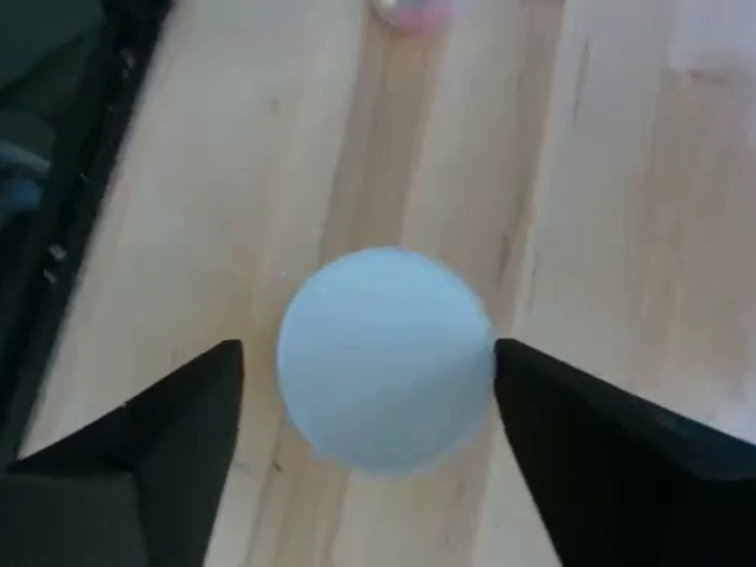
[request] how wide the white cap is?
[reply] 43 millimeters.
